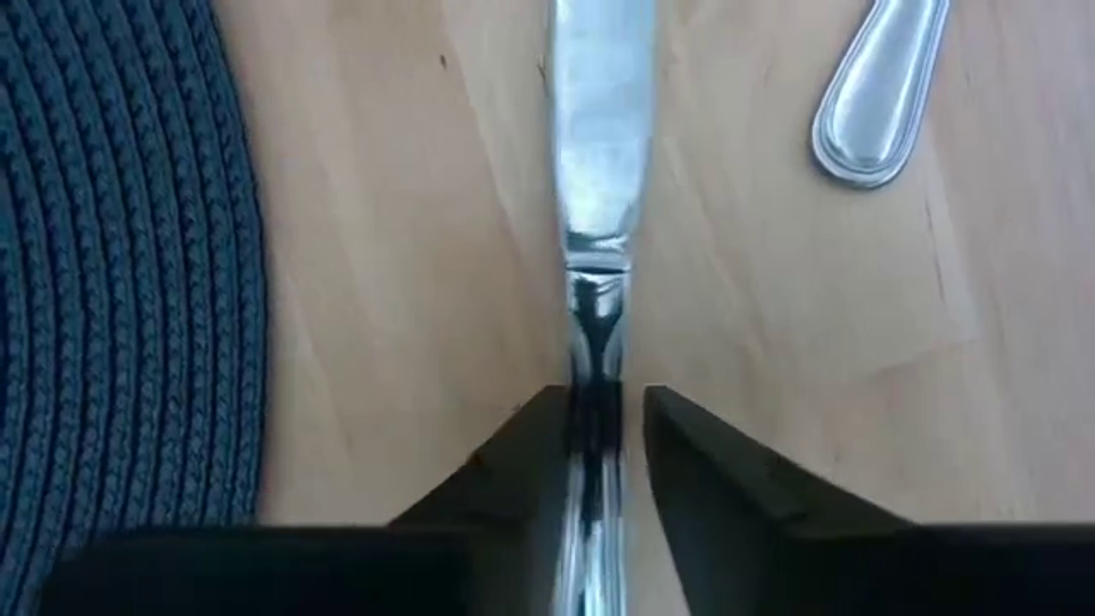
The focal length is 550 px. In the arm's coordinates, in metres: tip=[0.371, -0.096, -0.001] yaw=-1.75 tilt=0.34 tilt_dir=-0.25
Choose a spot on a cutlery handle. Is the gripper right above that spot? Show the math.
Cutlery handle: at (868, 118)
Going straight down, the gripper lands at: (605, 405)
Offset right in the picture ≈ 0.052 m
Offset up in the picture ≈ 0.057 m
Picture right, in the arm's axes = (cos(yaw), sin(yaw)) = (cos(-1.75), sin(-1.75)) = (-0.178, -0.984)
Picture up, in the arm's axes = (-sin(yaw), cos(yaw)) = (0.984, -0.178)
Move = offset right × picture right + offset up × picture up = 0.052 × (-0.178, -0.984) + 0.057 × (0.984, -0.178) = (0.047, -0.061) m
New position = tip + move = (0.371, -0.096) + (0.047, -0.061) = (0.418, -0.157) m
Length of the move = √(0.047² + (-0.061)²) = 0.077 m
Lined up (within 0.02 m)? 0.077 ≥ 0.02, so no
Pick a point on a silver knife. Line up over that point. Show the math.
Silver knife: at (603, 28)
Going straight down, the gripper lands at: (605, 405)
Offset right in the picture ≈ -0.001 m
Offset up in the picture ≈ 0.072 m
Picture right, in the arm's axes = (cos(yaw), sin(yaw)) = (cos(-1.75), sin(-1.75)) = (-0.178, -0.984)
Picture up, in the arm's axes = (-sin(yaw), cos(yaw)) = (0.984, -0.178)
Move = offset right × picture right + offset up × picture up = -0.001 × (-0.178, -0.984) + 0.072 × (0.984, -0.178) = (0.071, -0.012) m
New position = tip + move = (0.371, -0.096) + (0.071, -0.012) = (0.442, -0.108) m
Length of the move = √(0.071² + (-0.012)²) = 0.072 m
Already lined up (within 0.02 m)? 0.072 ≥ 0.02, so no
